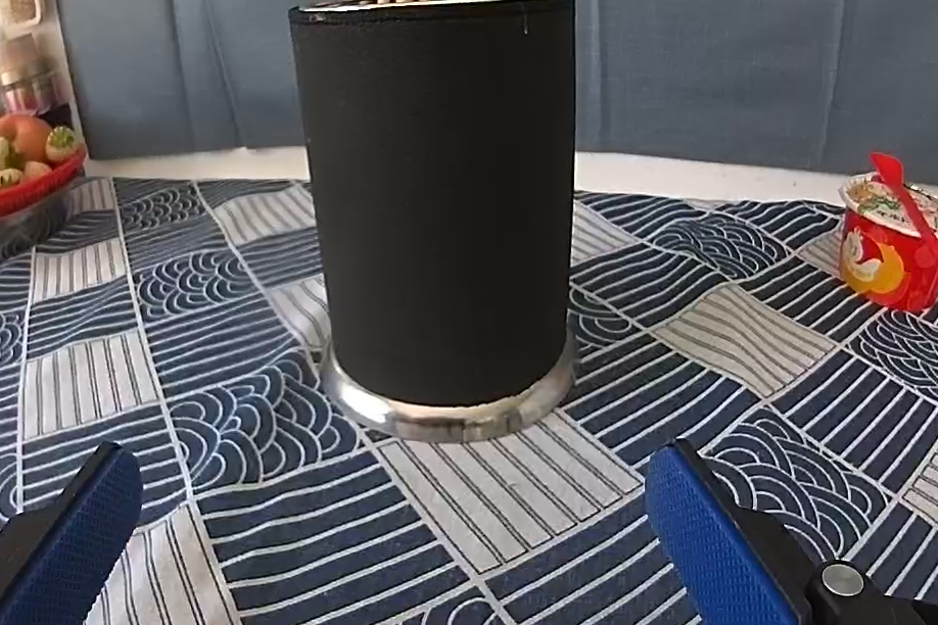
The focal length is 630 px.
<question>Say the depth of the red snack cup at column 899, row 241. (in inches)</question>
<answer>10.0 in</answer>
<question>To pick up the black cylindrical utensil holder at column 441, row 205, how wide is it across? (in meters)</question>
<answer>0.094 m</answer>
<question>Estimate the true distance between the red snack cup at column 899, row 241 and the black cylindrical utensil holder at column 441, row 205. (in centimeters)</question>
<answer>26.2 cm</answer>
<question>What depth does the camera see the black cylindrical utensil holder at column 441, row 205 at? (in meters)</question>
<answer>0.202 m</answer>
